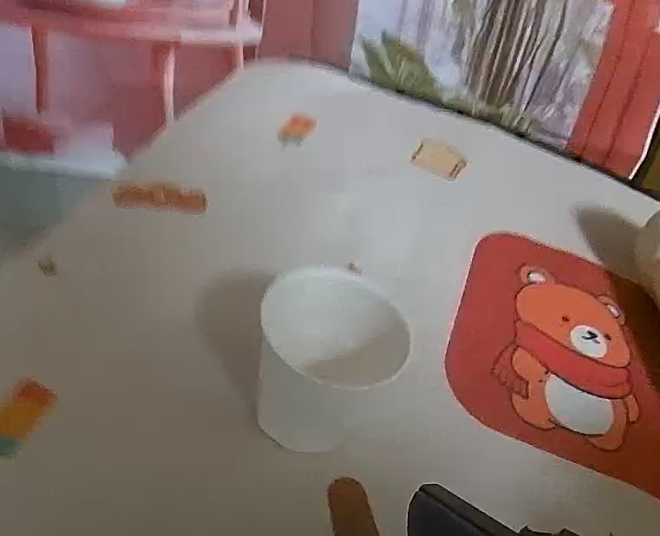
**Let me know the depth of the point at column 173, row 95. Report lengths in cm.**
~79.4 centimeters

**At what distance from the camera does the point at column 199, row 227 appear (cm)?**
~39.8 centimeters

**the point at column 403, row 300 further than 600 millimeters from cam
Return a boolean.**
False

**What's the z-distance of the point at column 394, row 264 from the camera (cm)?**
~40.5 centimeters

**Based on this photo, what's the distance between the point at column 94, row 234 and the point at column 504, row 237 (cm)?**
~27.9 centimeters

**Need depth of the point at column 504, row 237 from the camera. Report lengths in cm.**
~45.1 centimeters

